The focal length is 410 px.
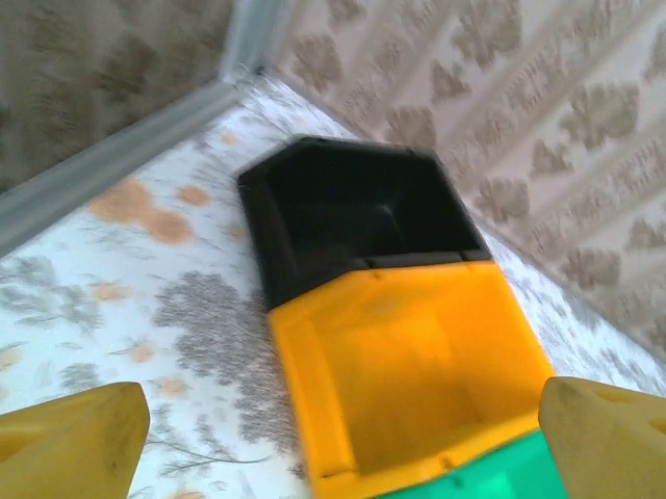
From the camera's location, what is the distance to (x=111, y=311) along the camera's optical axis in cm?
25.8

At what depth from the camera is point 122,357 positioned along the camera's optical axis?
24.7 cm

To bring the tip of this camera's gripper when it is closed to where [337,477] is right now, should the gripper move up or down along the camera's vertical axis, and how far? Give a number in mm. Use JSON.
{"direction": "down", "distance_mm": 91}

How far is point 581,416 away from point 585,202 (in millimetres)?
449

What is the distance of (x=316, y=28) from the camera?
0.46 m

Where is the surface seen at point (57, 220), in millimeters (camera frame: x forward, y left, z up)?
(274, 191, 20)

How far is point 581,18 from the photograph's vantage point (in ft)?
1.17

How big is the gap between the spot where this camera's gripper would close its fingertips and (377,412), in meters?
0.22

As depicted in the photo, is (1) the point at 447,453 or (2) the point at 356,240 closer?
(1) the point at 447,453

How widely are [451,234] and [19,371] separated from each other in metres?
0.32

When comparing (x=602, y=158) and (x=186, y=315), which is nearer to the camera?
(x=186, y=315)

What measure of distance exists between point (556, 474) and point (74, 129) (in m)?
0.46

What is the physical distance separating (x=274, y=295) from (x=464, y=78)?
1.041ft

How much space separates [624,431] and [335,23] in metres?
0.48

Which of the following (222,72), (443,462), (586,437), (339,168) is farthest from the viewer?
(222,72)

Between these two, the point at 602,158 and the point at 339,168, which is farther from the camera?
the point at 602,158

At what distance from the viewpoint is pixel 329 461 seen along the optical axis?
227mm

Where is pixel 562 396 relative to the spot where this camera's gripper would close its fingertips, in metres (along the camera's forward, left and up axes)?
(-0.008, -0.047, 0.003)

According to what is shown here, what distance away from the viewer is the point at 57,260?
26.1cm

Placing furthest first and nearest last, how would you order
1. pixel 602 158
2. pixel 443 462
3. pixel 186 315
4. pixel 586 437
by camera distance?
1. pixel 602 158
2. pixel 186 315
3. pixel 443 462
4. pixel 586 437

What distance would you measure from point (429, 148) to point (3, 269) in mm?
426

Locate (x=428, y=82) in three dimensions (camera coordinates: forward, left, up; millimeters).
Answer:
(448, -102, 186)

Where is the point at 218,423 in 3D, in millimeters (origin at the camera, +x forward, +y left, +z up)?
(250, 73, -107)

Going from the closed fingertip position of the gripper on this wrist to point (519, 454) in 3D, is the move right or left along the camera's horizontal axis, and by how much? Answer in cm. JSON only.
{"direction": "right", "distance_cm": 10.9}

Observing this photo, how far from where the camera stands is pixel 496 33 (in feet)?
1.28

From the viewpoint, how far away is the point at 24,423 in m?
0.07

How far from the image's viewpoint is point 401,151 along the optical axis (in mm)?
359
